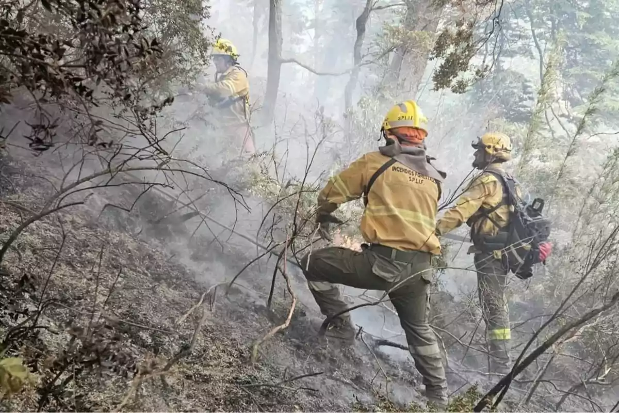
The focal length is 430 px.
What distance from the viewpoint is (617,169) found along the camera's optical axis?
7.99m

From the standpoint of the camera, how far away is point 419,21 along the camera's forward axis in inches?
390

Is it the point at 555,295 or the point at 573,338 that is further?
the point at 555,295

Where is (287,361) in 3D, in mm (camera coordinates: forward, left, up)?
(3375, 174, -1200)

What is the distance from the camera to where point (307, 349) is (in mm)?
3736

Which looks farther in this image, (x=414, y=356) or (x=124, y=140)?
(x=124, y=140)

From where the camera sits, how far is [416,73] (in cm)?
1031

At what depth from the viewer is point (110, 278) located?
3293 mm

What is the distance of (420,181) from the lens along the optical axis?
3.68 meters

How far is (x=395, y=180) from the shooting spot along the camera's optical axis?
11.9ft

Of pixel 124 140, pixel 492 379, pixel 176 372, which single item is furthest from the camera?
pixel 124 140

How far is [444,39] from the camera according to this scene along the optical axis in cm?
510

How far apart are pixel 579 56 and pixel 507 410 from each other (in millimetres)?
19652

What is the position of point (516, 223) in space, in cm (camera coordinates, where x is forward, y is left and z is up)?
(502, -239, -20)

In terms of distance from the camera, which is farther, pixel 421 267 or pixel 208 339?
pixel 421 267

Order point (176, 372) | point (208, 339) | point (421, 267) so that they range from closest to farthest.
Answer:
point (176, 372), point (208, 339), point (421, 267)

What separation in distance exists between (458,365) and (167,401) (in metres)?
3.83

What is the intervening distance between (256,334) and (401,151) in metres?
1.96

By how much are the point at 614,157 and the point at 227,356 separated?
7.78 meters

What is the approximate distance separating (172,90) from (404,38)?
17.0 ft

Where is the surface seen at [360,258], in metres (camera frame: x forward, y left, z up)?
(3.73, -0.44, -0.45)

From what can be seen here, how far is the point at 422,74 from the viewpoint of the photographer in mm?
10281

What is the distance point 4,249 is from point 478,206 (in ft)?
14.3
